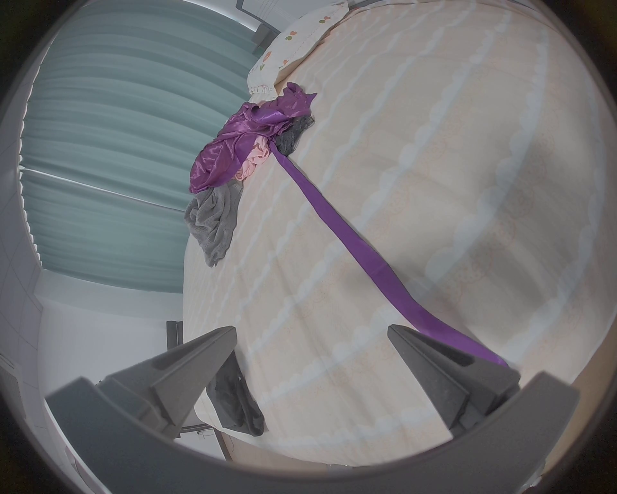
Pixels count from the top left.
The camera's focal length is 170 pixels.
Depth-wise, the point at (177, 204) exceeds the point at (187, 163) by 20.5 cm.
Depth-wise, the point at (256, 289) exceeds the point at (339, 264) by 10.1 cm.
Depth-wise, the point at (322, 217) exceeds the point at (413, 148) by 6.5 cm.
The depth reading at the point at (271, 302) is 22.1 cm.
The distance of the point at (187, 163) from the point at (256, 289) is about 156.1 cm.
